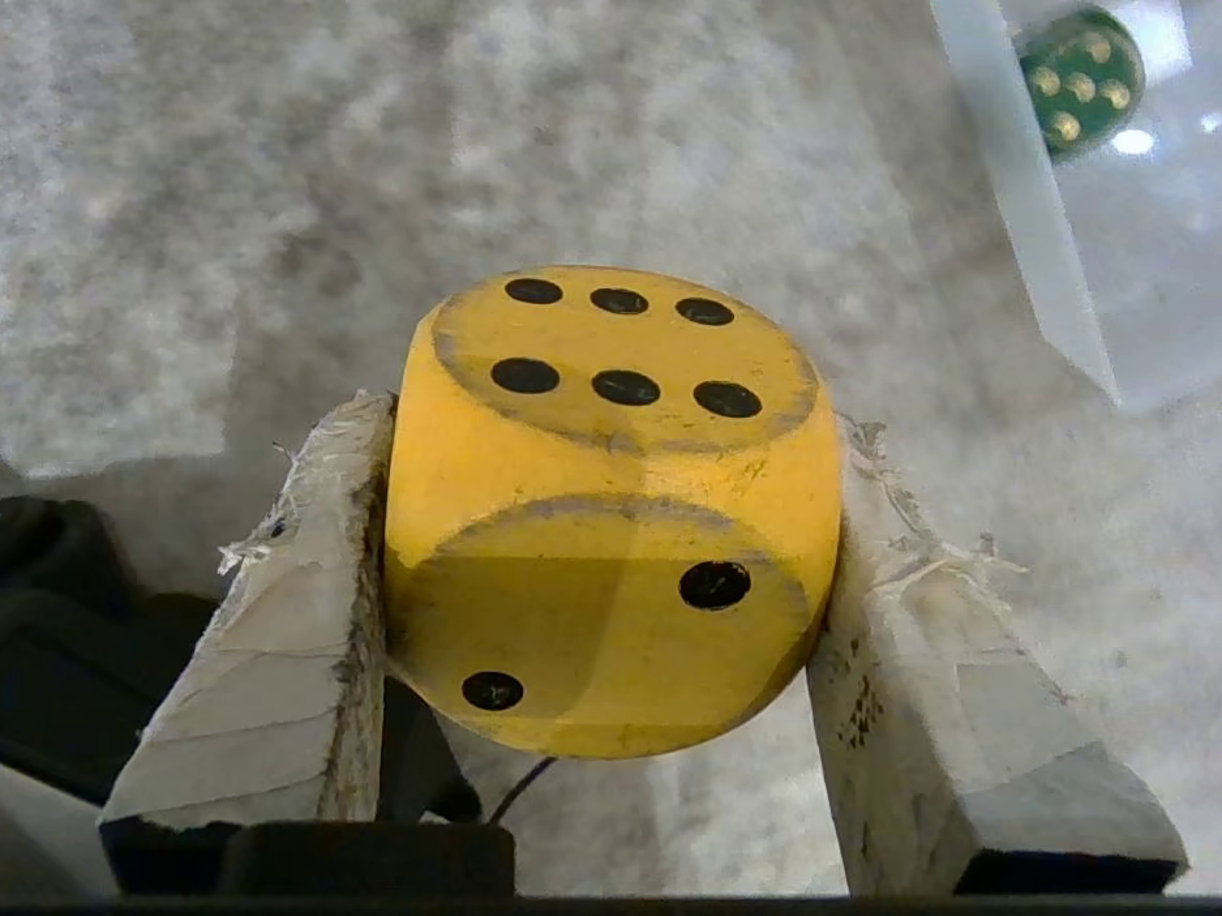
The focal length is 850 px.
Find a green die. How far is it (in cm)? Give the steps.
Location: (1083, 67)
Opposite edges: (1032, 99), (1139, 59)
Size in the image = sqrt((1139 - 1032)^2 + (99 - 59)^2) = 114 px
Real size ≈ 4.7 cm
Depth = focal length * real size / size in the image = 850 * 4.7 / 114 = 35.0 cm
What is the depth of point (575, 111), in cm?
41.5
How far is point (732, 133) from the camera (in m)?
0.415
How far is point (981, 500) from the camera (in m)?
0.487
